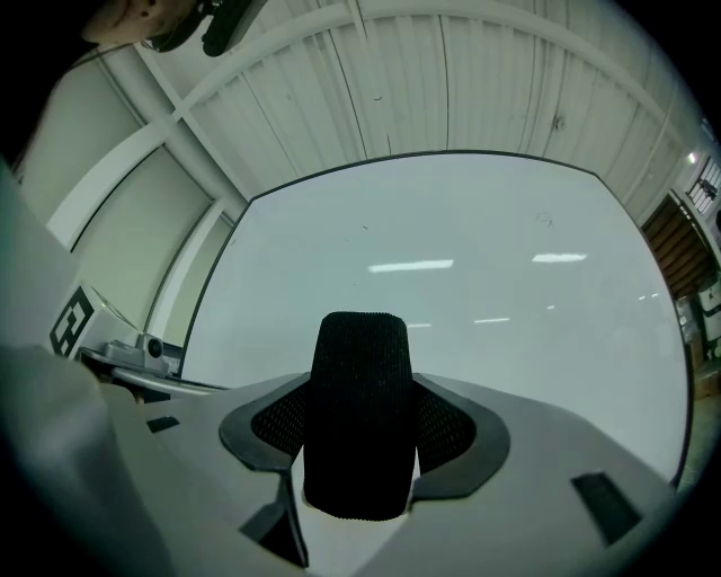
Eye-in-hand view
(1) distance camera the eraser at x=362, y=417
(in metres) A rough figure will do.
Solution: Maybe 0.07 metres.
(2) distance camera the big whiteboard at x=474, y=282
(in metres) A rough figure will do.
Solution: Maybe 0.19 metres.
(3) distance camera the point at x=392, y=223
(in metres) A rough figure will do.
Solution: Maybe 0.27 metres.
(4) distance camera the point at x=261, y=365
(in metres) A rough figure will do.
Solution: Maybe 0.22 metres.
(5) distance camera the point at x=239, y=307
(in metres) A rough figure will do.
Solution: Maybe 0.28 metres.
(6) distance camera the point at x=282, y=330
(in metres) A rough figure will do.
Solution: Maybe 0.23 metres.
